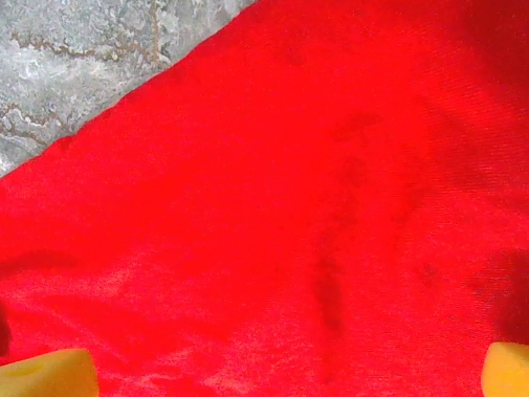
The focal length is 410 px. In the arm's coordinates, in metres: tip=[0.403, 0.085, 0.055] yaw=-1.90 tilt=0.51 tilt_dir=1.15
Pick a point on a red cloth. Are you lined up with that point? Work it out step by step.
Red cloth: pixel (289, 244)
Spot straight below the gripper: (348, 286)
Error right in the image ≈ -0.019 m
Error up in the image ≈ 0.010 m
Image right, in the arm's axes = (cos(yaw), sin(yaw)) = (cos(-1.90), sin(-1.90)) = (-0.323, -0.946)
Image up, in the arm's axes = (-sin(yaw), cos(yaw)) = (0.946, -0.323)
Move = error right · image right + error up · image up = -0.019 · (-0.323, -0.946) + 0.010 · (0.946, -0.323) = (0.016, 0.015) m
Target = tip + move = (0.403, 0.085) + (0.016, 0.015) = (0.419, 0.100) m
Distance to move = √(0.016² + 0.015²) = 0.022 m
Lined up (within 0.02 m)? 0.022 ≥ 0.02, so no
